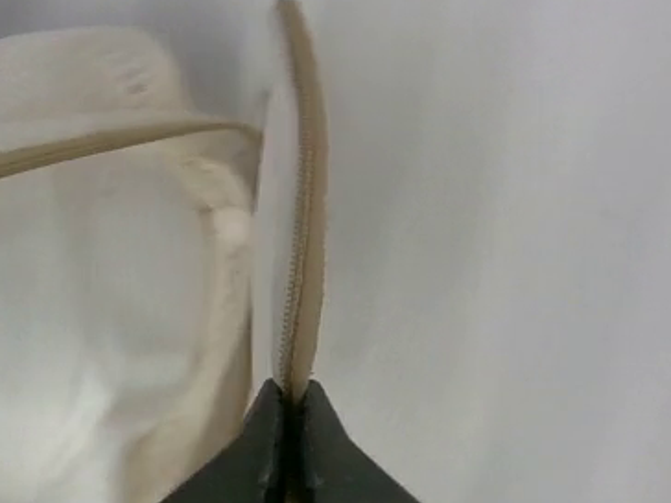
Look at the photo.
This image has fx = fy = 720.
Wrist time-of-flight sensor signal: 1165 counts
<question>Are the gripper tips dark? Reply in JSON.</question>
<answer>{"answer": "yes"}</answer>
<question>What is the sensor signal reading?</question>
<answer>1165 counts</answer>
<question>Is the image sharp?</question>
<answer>No, rather soft and blurry</answer>
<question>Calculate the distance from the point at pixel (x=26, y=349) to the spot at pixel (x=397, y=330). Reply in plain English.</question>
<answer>Best guess: 6.5 inches.</answer>
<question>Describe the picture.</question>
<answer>A black gripper is at the tan, stitched edge of a cream fabric item lying on a plain whitish surface.</answer>
